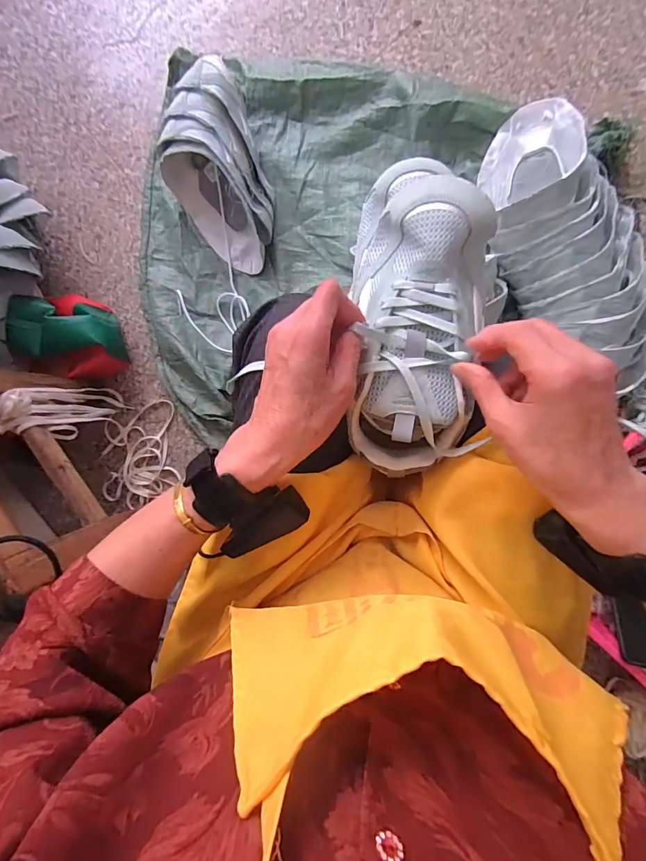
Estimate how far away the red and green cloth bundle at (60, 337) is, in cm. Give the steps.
Edge pixels: (6, 337), (124, 337)
Actual size ~ 23.3 cm
Size in the image = 124 - 6 = 118 px
Focal length ~ 410 px
Distance = focal length * actual size / size in the image = 410 * 23.3 / 118 = 81.0 cm
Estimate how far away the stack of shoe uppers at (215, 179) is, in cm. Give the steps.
Edge pixels: (189, 67), (256, 275)
Actual size ~ 39.6 cm
Size in the image = sqrt((256 - 189)**2 + (275 - 67)**2) = 219 px
Distance = focal length * actual size / size in the image = 410 * 39.6 / 219 = 74.1 cm
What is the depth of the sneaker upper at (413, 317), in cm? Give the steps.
Edge pixels: (429, 158), (415, 472)
Actual size ~ 27.7 cm
Size in the image = sqrt((429 - 415)**2 + (472 - 158)**2) = 314 px
Distance = focal length * actual size / size in the image = 410 * 27.7 / 314 = 36.2 cm
